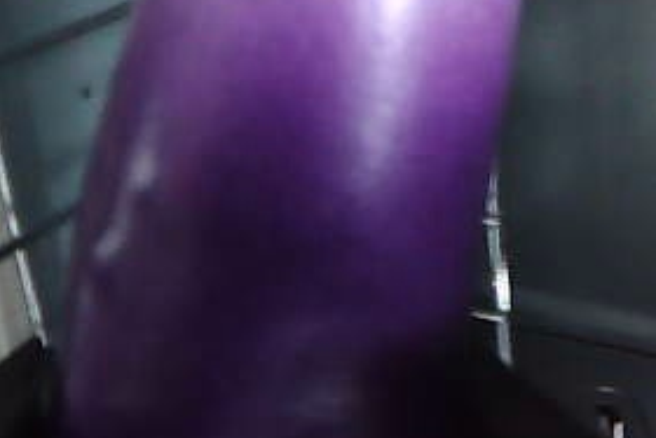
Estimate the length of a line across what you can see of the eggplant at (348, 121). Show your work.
Real span ≈ 3.4 cm
Endpoints: (112, 89), (493, 141)
Span in the image = √((493 − 112)² + (141 − 89)²) = 385 px
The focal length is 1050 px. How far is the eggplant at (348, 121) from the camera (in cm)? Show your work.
Distance from the camera = focal length × real span ÷ span in the image = 1050 × 3.4 ÷ 385 = 9.3 cm
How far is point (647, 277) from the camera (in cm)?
29.7
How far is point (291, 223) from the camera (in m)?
0.09
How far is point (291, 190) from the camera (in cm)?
8.5
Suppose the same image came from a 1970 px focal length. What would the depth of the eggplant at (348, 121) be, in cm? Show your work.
Distance from the camera = focal length × real span ÷ span in the image = 1970 × 3.4 ÷ 385 = 17.4 cm
